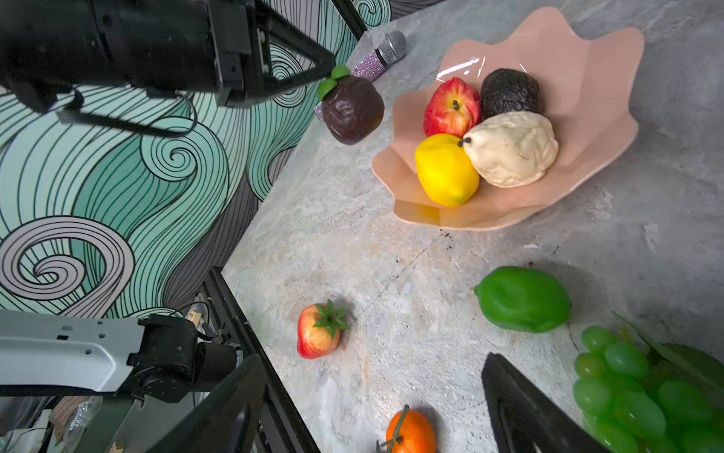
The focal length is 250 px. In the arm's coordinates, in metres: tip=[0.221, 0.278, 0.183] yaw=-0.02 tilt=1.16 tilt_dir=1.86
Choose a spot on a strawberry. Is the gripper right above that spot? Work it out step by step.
Strawberry: at (317, 331)
Spot straight below the gripper: (488, 389)
Gap right in the image ≈ -0.166 m
Gap up in the image ≈ 0.058 m
Image right, in the arm's axes = (cos(yaw), sin(yaw)) = (cos(-0.02), sin(-0.02)) = (1.000, -0.020)
Image up, in the arm's axes = (-sin(yaw), cos(yaw)) = (0.020, 1.000)
Move = gap right · image right + gap up · image up = -0.166 · (1.000, -0.020) + 0.058 · (0.020, 1.000) = (-0.165, 0.061) m
Goal = tip + move = (0.221, 0.278) + (-0.165, 0.061) = (0.056, 0.339) m
Length of the move = √((-0.165)² + 0.061²) = 0.176 m
Lined up (within 0.02 m)? 0.176 ≥ 0.02, so no
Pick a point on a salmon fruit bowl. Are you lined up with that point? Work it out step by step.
Salmon fruit bowl: at (606, 98)
Spot straight below the gripper: (488, 389)
Gap right in the image ≈ 0.157 m
Gap up in the image ≈ 0.190 m
Image right, in the arm's axes = (cos(yaw), sin(yaw)) = (cos(-0.02), sin(-0.02)) = (1.000, -0.020)
Image up, in the arm's axes = (-sin(yaw), cos(yaw)) = (0.020, 1.000)
Move = gap right · image right + gap up · image up = 0.157 · (1.000, -0.020) + 0.190 · (0.020, 1.000) = (0.161, 0.187) m
Goal = tip + move = (0.221, 0.278) + (0.161, 0.187) = (0.382, 0.465) m
Length of the move = √(0.161² + 0.187²) = 0.247 m
Lined up (within 0.02 m)? 0.247 ≥ 0.02, so no
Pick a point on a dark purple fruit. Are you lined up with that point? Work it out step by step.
Dark purple fruit: at (353, 110)
Spot straight below the gripper: (488, 389)
Gap right in the image ≈ -0.030 m
Gap up in the image ≈ 0.199 m
Image right, in the arm's axes = (cos(yaw), sin(yaw)) = (cos(-0.02), sin(-0.02)) = (1.000, -0.020)
Image up, in the arm's axes = (-sin(yaw), cos(yaw)) = (0.020, 1.000)
Move = gap right · image right + gap up · image up = -0.030 · (1.000, -0.020) + 0.199 · (0.020, 1.000) = (-0.026, 0.200) m
Goal = tip + move = (0.221, 0.278) + (-0.026, 0.200) = (0.195, 0.478) m
Length of the move = √((-0.026)² + 0.200²) = 0.202 m
Lined up (within 0.02 m)? 0.202 ≥ 0.02, so no
